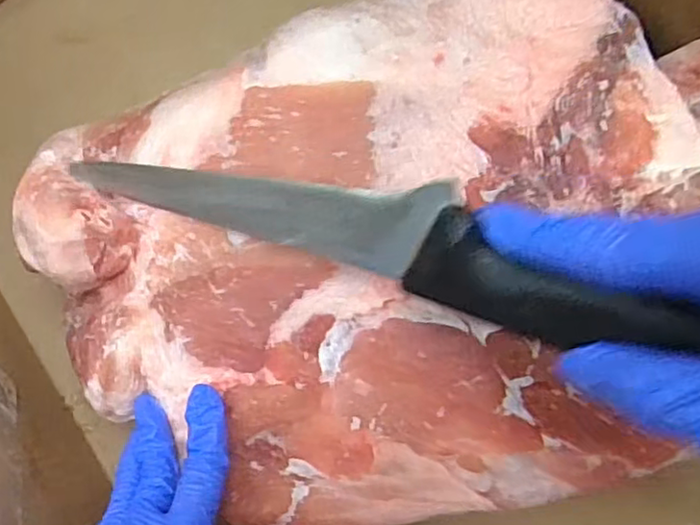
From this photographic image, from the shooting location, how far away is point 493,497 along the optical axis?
0.295m

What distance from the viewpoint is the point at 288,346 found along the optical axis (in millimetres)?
294

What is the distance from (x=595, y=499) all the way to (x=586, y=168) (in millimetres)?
208

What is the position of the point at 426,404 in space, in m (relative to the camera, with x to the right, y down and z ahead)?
(0.031, 0.061, 0.288)

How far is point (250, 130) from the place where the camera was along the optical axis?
30.0cm

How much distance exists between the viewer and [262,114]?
299 millimetres

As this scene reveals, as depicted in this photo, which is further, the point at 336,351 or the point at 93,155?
the point at 93,155

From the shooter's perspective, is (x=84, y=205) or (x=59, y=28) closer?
(x=84, y=205)

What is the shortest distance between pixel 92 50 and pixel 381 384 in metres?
0.329

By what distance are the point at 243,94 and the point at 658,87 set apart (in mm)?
170

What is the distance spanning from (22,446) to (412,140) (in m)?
0.256

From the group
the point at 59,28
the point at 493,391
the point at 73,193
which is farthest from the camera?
the point at 59,28

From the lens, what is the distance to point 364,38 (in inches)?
11.62

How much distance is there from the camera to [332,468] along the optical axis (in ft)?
0.965

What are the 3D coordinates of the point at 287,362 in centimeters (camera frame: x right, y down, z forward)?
(-3.0, 4.6, 29.4)

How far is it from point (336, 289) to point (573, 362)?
0.341 feet

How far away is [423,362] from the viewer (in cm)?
28.7

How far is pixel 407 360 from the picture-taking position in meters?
0.288

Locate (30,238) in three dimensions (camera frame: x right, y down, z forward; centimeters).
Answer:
(-16.7, -1.3, 31.8)

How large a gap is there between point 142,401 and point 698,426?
230mm

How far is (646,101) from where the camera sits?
28.5cm

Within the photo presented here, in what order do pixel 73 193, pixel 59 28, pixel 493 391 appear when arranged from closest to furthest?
pixel 493 391 < pixel 73 193 < pixel 59 28

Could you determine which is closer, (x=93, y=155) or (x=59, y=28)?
(x=93, y=155)
